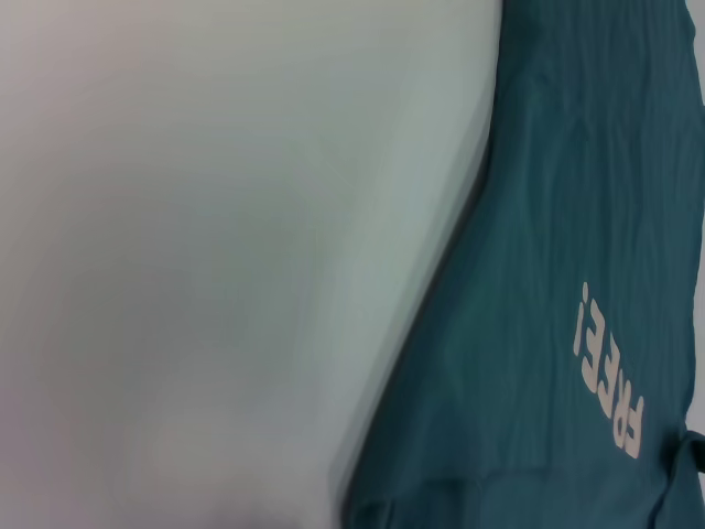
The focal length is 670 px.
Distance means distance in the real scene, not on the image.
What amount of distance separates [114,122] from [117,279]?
0.032 meters

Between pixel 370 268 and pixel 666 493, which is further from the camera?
pixel 666 493

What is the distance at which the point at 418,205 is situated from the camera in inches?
9.55

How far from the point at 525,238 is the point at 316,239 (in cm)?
14.4

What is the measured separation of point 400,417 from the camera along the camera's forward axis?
0.728 feet

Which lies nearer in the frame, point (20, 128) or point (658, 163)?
point (20, 128)

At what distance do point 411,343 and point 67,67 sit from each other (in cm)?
14.6

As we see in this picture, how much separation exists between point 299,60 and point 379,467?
125mm

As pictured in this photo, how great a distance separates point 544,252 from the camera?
1.100ft

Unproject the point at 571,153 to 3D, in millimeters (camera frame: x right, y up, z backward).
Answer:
(125, 64, -374)

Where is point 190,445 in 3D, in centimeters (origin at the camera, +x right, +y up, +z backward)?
(-3.5, -4.0, -15.3)

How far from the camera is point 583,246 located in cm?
39.7

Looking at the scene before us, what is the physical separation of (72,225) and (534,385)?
0.799 feet

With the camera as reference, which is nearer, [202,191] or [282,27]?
[202,191]

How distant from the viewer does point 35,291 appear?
0.124 m

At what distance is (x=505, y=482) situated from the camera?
28.4 centimetres

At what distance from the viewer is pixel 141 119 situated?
0.472ft

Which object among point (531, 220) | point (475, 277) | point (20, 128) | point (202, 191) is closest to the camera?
point (20, 128)

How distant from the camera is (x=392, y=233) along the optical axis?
0.747 feet

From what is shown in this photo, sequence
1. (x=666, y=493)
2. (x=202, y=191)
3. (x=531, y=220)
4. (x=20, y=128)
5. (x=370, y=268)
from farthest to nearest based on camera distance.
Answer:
(x=666, y=493), (x=531, y=220), (x=370, y=268), (x=202, y=191), (x=20, y=128)

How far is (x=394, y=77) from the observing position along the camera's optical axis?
0.758 feet

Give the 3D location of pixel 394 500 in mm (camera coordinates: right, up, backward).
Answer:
(16, -74, -215)

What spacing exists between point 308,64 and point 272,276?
6.3cm
